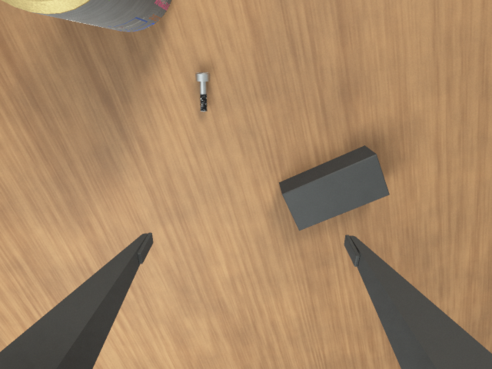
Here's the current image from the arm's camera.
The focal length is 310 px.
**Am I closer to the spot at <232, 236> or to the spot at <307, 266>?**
the spot at <232, 236>

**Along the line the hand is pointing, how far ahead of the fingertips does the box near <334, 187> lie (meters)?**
0.118 meters

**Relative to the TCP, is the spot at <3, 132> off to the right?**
no

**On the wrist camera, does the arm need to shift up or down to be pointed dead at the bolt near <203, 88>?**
up

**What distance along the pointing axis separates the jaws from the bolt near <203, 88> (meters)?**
0.136 meters

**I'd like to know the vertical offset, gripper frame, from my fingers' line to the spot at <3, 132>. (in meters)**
0.012 meters up

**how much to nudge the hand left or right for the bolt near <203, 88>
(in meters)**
0.036 meters left

